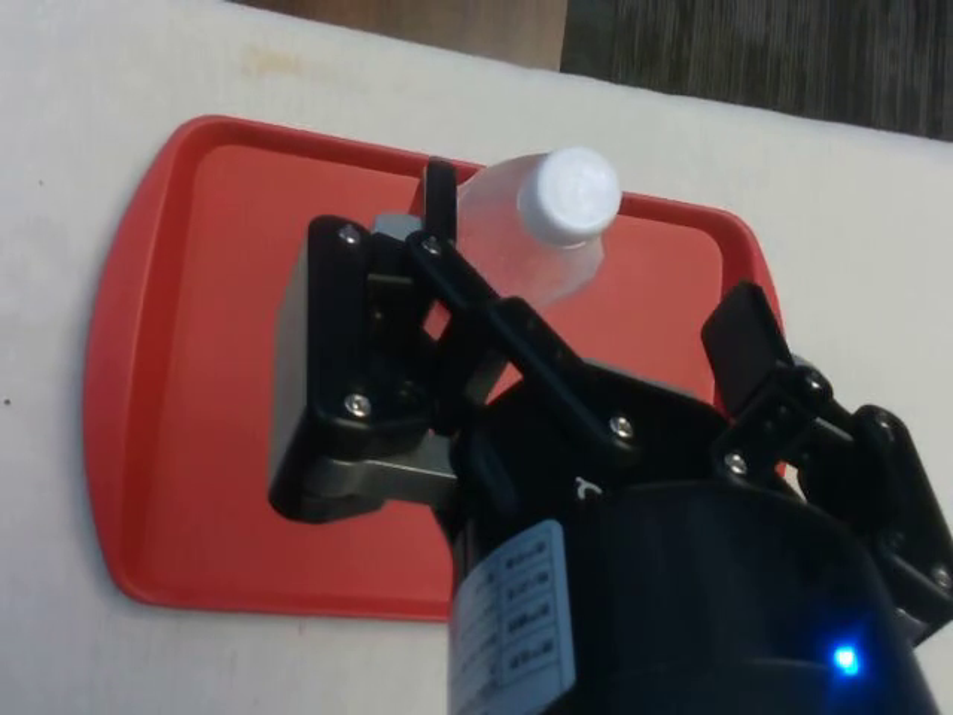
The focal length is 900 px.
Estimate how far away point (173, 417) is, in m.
0.482
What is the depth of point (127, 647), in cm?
46.6
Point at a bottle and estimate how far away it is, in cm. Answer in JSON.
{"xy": [533, 215], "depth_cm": 31.2}
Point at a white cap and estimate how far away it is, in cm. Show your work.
Position in the image: (571, 197)
Endpoints: (538, 237), (603, 158)
Apparent size = sqrt((603 - 538)^2 + (237 - 158)^2) = 102 px
Physical size ≈ 3.5 cm
Depth = focal length * physical size / apparent size = 900 * 3.5 / 102 = 30.9 cm
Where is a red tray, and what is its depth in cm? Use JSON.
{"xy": [176, 401], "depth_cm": 48.3}
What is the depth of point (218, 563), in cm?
48.0
